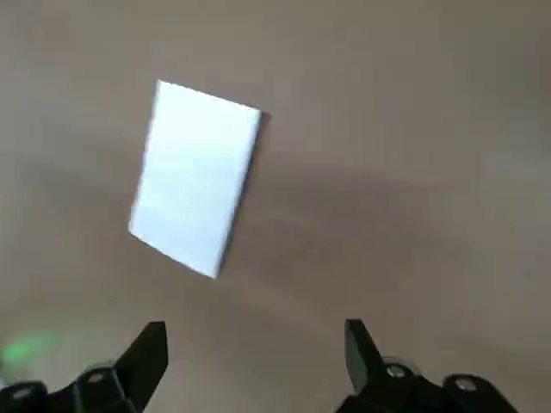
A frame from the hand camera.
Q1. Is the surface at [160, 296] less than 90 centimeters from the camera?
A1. Yes.

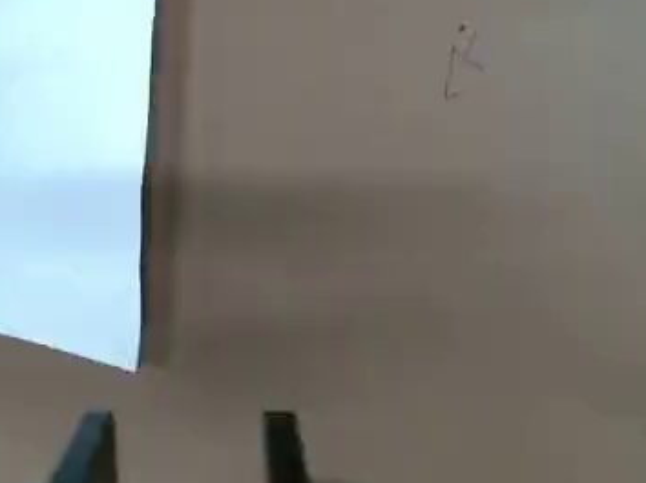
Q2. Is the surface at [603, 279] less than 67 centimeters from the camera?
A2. Yes.

